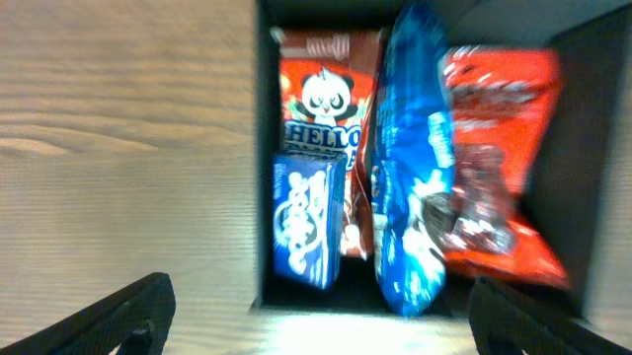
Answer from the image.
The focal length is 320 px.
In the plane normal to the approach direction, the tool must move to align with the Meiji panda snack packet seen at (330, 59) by 1 cm to the right and 5 cm up.
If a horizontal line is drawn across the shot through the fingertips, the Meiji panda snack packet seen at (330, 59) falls above it.
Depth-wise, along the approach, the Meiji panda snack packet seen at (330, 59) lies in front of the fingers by 12 cm.
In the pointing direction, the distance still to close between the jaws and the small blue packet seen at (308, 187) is 9 cm.
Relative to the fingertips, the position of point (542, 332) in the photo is lower.
